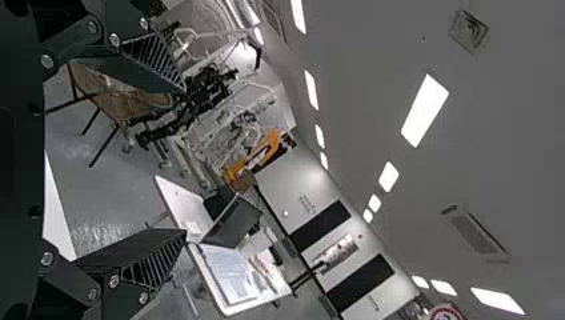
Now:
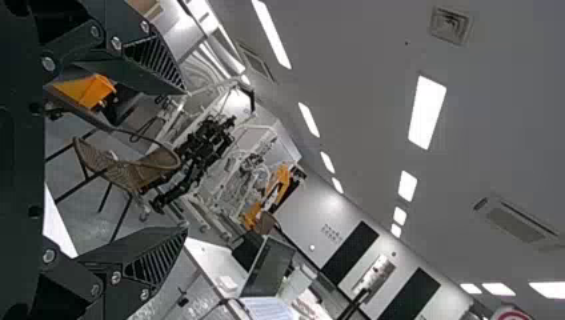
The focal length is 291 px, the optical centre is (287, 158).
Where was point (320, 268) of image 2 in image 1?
[288, 234]
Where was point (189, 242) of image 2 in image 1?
[164, 183]
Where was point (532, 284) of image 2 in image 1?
[473, 289]
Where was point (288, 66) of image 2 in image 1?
[303, 30]
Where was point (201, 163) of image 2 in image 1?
[194, 109]
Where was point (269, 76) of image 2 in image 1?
[282, 36]
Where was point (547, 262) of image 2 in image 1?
[491, 273]
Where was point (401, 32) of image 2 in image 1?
[421, 25]
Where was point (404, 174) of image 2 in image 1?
[388, 165]
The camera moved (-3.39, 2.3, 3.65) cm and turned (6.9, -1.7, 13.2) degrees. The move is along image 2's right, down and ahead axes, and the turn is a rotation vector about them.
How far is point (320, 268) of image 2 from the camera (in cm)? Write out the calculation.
Match in image 1: (288, 234)
Lens distortion: small
Corrected for the turn = (288, 234) rotated by (-6.9, 1.7, -13.2) degrees = (319, 269)
Parallax in x = 319 - 320 = -1 px, too small to triangulate
Depth ≈ 731.2 cm
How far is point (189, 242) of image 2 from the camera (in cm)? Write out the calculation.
Match in image 1: (164, 183)
Lens distortion: small
Corrected for the turn = (164, 183) rotated by (-6.9, 1.7, -13.2) degrees = (184, 245)
Parallax in x = 184 - 189 = -5 px, too small to triangulate
Depth ≈ 112.7 cm
